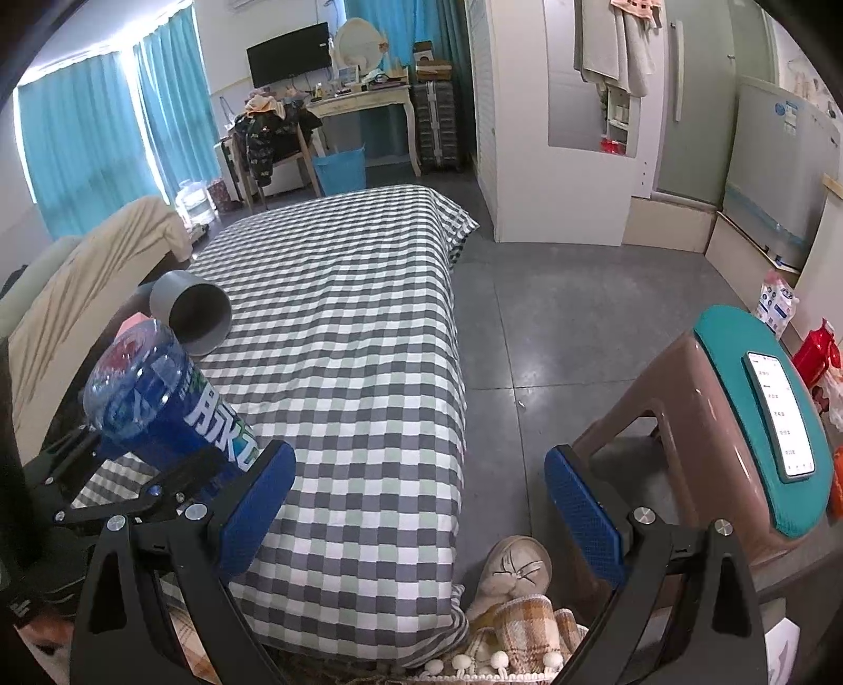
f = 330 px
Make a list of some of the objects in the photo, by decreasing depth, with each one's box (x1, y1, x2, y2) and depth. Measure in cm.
1. blue trash bin: [312, 148, 366, 195], 175.3 cm
2. black suitcase: [412, 81, 460, 169], 168.9 cm
3. beige shoe: [466, 536, 552, 622], 40.7 cm
4. gray cylindrical cup: [150, 270, 232, 357], 28.6 cm

